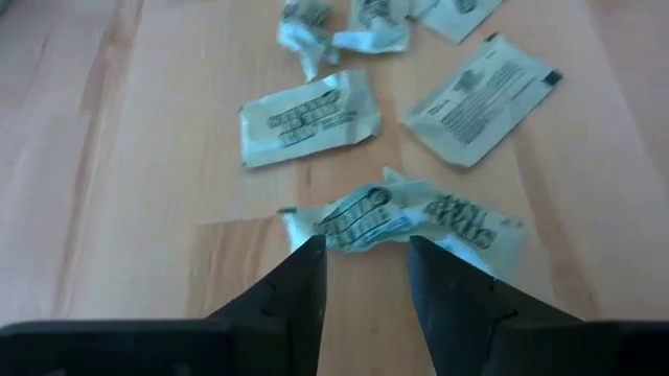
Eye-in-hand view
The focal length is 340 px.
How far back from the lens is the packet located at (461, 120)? 13.5 cm
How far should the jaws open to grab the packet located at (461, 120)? 3.3 cm
